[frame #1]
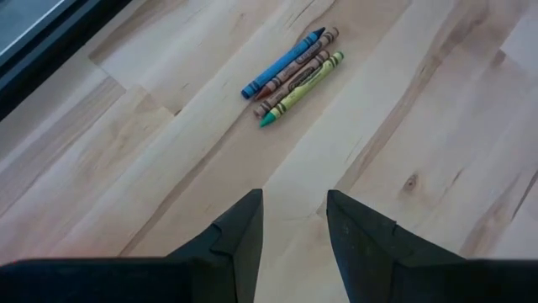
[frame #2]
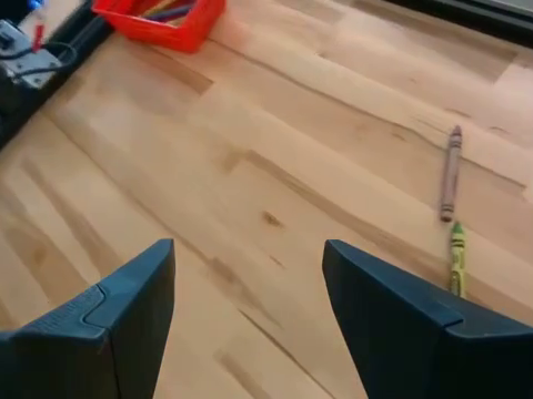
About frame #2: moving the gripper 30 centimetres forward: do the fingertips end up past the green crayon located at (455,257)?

yep

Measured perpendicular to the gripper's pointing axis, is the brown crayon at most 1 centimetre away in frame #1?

nope

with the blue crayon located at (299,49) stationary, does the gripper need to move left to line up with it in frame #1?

nope

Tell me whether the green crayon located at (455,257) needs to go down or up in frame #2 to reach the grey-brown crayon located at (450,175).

up

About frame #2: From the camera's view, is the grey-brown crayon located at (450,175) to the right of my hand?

yep

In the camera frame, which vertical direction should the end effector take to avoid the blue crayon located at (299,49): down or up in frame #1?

down

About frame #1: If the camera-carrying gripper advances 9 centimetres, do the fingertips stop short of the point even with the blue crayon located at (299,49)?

yep

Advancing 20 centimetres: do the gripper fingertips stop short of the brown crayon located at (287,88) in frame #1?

nope

